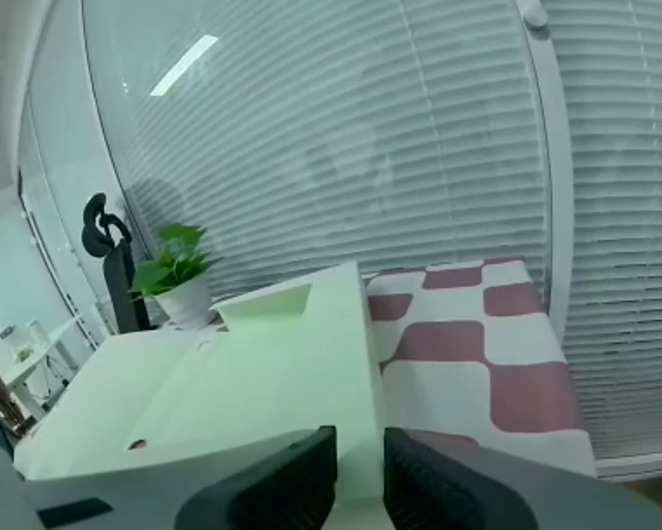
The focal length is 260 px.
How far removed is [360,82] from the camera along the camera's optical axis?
0.39 metres

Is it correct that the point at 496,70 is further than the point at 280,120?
No

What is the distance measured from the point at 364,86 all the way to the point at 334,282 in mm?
327

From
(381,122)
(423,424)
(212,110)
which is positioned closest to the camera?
(423,424)

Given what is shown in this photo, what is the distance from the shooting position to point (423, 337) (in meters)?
0.25

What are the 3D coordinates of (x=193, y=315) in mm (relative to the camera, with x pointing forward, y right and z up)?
(487, -273, -94)

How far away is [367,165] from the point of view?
0.44 m

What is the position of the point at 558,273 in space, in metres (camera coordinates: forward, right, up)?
(0.325, 0.353, -0.004)

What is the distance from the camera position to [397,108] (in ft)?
1.26

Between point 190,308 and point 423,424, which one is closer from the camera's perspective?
point 423,424

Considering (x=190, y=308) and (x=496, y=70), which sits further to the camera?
(x=190, y=308)

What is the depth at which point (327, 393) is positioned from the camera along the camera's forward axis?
132mm

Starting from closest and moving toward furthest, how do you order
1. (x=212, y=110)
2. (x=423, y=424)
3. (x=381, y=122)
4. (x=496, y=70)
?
(x=423, y=424), (x=496, y=70), (x=381, y=122), (x=212, y=110)

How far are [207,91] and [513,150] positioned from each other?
60.6 cm

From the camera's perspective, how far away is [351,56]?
37.7 cm

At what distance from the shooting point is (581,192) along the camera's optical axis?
289 millimetres

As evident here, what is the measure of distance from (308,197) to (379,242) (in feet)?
0.54

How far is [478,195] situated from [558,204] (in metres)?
0.12

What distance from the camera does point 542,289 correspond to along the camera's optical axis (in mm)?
373

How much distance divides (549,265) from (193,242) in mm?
618

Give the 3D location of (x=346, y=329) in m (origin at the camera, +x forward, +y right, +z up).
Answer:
(0.185, 0.011, -0.046)

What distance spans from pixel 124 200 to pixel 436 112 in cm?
96.7

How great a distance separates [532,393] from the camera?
0.14 metres
